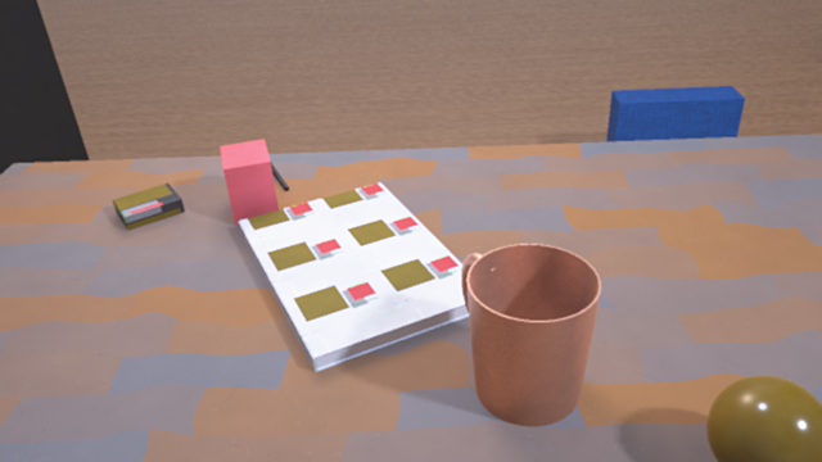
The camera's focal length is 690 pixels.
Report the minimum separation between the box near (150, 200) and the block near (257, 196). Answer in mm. 49 millimetres
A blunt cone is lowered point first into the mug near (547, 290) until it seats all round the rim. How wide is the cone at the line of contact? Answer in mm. 82 millimetres
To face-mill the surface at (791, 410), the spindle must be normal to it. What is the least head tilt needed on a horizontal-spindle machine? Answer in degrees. 70°
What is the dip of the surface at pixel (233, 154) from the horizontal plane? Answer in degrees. 0°
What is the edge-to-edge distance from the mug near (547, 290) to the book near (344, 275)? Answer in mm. 24 millimetres
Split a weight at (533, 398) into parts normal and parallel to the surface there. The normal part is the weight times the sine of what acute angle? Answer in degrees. 4°
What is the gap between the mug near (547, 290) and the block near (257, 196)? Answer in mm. 258 millimetres
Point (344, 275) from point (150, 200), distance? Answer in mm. 258 millimetres
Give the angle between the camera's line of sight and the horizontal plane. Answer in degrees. 32°
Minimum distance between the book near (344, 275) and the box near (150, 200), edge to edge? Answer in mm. 84 millimetres
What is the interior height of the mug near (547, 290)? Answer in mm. 86 millimetres
